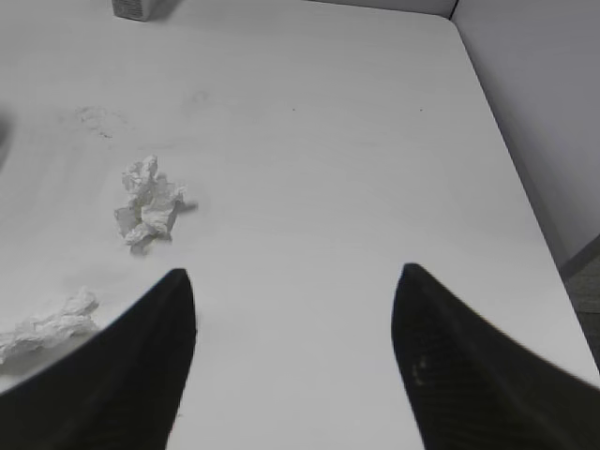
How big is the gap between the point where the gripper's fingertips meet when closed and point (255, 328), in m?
0.218

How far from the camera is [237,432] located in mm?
285

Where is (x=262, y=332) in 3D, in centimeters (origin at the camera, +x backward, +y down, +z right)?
(-32.7, 8.8, -2.8)

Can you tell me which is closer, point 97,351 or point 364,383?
point 97,351

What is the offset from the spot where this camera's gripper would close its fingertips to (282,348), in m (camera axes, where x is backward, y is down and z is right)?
(-0.201, 0.073, -0.012)

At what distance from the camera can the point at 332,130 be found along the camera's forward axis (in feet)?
1.531

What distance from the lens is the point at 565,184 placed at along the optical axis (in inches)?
17.74

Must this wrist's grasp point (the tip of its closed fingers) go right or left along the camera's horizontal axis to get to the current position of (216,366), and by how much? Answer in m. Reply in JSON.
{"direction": "left", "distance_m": 0.056}

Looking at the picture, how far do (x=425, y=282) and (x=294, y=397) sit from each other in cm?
22.5

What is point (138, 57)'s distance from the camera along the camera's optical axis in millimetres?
501

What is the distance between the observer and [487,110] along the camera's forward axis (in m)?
0.518

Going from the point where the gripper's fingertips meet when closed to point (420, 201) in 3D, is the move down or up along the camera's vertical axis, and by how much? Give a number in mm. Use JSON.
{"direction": "up", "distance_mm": 32}

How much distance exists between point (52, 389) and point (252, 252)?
0.978ft

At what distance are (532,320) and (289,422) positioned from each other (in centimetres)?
20.4

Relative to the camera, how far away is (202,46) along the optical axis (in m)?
0.527

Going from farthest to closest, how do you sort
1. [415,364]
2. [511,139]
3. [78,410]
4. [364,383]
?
[511,139] > [364,383] > [415,364] > [78,410]

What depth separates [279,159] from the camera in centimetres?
43.4

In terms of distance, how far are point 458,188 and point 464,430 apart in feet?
1.247

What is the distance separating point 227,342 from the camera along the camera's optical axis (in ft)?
1.049

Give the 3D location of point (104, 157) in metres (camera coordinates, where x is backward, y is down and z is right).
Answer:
(-0.412, -0.045, -0.176)

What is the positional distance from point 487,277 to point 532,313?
0.137 feet

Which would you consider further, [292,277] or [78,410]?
[292,277]

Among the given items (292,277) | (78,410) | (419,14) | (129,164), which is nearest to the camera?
(78,410)

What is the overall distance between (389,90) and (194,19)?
250mm

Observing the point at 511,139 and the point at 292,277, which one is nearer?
the point at 292,277

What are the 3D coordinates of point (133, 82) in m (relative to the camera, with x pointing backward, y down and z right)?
(-0.476, -0.129, -0.173)

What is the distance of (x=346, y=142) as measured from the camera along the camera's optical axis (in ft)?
1.503
